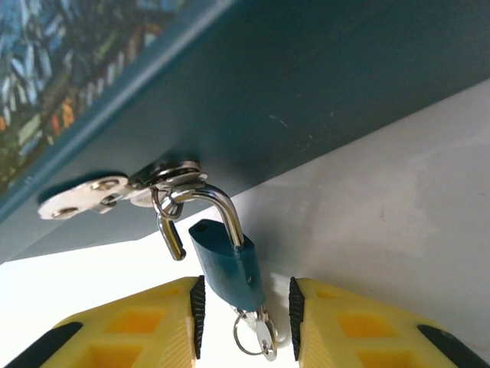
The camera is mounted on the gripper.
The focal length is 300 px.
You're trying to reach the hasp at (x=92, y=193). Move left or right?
left
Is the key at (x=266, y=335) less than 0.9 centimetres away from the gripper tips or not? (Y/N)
N
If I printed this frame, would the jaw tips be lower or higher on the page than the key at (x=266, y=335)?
higher
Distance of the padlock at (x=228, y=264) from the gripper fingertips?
1.2 centimetres
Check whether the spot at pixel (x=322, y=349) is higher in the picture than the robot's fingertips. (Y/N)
N
